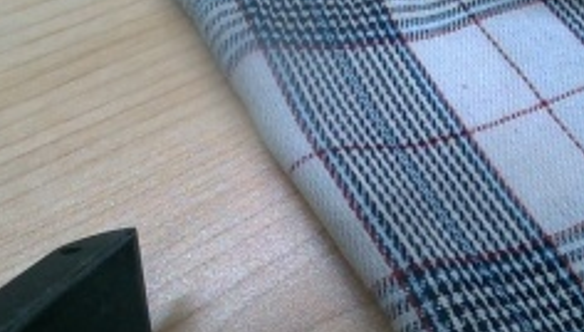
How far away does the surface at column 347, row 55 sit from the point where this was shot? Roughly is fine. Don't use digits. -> twelve centimetres
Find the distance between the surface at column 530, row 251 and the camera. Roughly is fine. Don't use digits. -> nine centimetres
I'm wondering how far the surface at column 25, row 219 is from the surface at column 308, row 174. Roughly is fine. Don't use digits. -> six centimetres
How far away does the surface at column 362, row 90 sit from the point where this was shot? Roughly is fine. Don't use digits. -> twelve centimetres
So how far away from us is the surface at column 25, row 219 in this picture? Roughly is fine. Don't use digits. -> eleven centimetres
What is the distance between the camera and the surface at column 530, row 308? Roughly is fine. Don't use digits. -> nine centimetres
